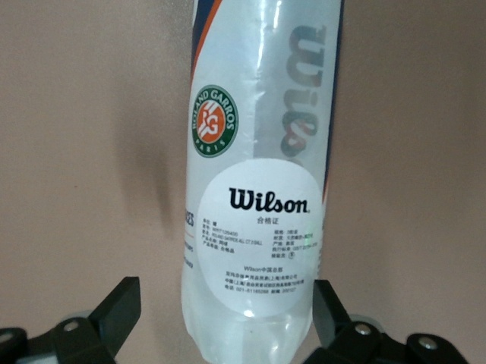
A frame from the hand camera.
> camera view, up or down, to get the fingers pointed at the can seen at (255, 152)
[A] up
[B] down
A
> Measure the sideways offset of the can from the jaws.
1.5 cm to the right
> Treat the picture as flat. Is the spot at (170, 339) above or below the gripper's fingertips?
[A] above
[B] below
B
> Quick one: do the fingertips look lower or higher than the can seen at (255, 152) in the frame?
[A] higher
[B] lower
B
